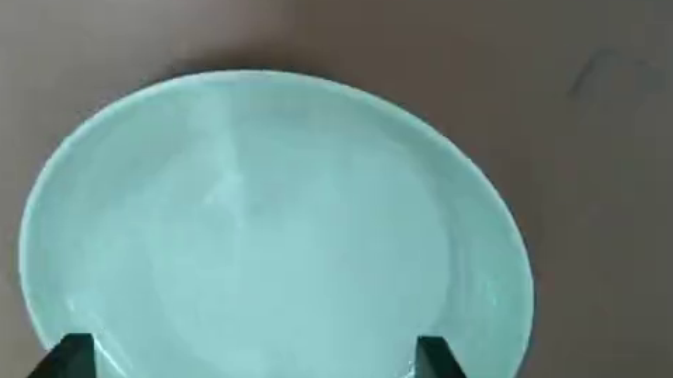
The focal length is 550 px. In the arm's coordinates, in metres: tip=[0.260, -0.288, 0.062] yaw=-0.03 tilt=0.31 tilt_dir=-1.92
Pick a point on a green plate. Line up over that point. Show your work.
Green plate: pixel (274, 271)
Going straight down, the gripper lands at: (286, 227)
Gap right in the picture ≈ -0.005 m
Gap up in the picture ≈ -0.022 m
Picture right, in the arm's axes = (cos(yaw), sin(yaw)) = (cos(-0.03), sin(-0.03)) = (1.000, -0.030)
Picture up, in the arm's axes = (-sin(yaw), cos(yaw)) = (0.030, 1.000)
Move = gap right × picture right + gap up × picture up = -0.005 × (1.000, -0.030) + (-0.022) × (0.030, 1.000) = (-0.006, -0.022) m
Target = tip + move = (0.260, -0.288) + (-0.006, -0.022) = (0.254, -0.310) m
Distance to move = √((-0.006)² + (-0.022)²) = 0.023 m
Already lined up (within 0.02 m)? 0.023 ≥ 0.02, so no
